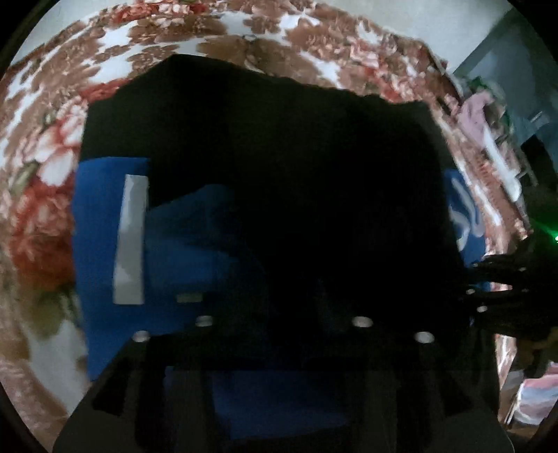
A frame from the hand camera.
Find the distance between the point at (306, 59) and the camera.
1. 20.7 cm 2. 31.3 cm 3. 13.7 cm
2.
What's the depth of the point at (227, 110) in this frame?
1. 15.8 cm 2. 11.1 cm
1.
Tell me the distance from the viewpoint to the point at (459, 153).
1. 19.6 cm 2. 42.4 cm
2.
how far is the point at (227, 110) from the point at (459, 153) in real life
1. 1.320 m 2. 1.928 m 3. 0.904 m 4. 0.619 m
4.
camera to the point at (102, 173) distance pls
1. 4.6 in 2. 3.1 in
1.
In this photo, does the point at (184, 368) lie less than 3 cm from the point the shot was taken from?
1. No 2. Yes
1.
